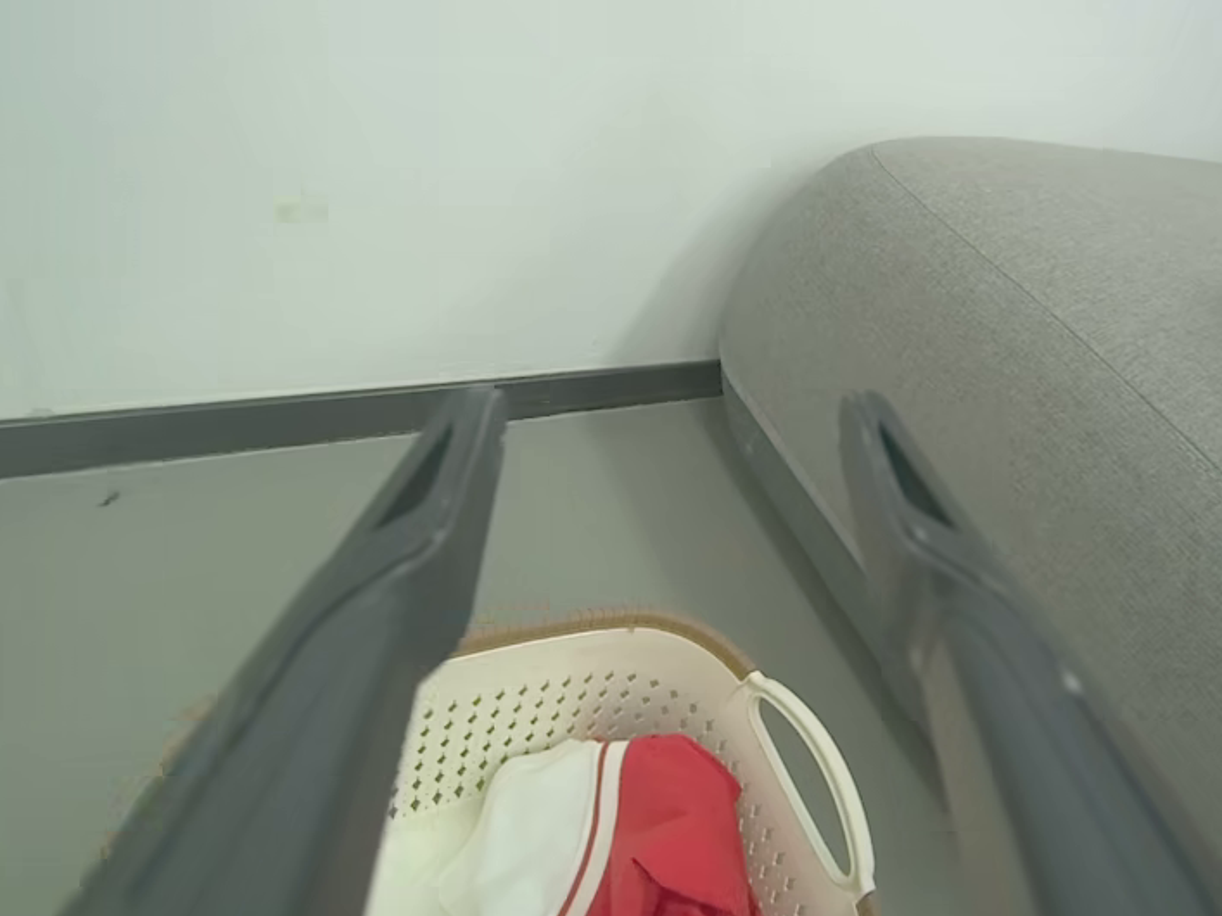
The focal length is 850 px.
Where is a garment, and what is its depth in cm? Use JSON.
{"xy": [595, 868], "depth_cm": 40.8}
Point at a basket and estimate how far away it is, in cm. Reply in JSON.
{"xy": [617, 678], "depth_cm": 48.6}
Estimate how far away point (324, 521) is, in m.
0.610
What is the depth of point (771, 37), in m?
0.588
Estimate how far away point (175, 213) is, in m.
0.506
